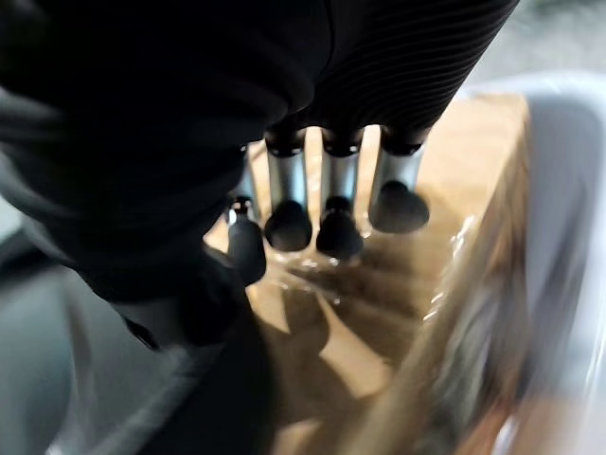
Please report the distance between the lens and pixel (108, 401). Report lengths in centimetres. 14.5
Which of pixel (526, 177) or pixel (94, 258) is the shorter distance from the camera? pixel (94, 258)
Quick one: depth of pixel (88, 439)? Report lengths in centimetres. 13.8
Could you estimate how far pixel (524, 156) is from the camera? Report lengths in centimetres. 16.8
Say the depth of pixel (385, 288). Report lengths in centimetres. 14.4
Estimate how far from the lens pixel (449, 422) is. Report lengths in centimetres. 12.7
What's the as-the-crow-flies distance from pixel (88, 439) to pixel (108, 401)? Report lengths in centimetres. 1.8
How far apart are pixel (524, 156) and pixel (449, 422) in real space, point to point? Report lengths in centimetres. 15.1
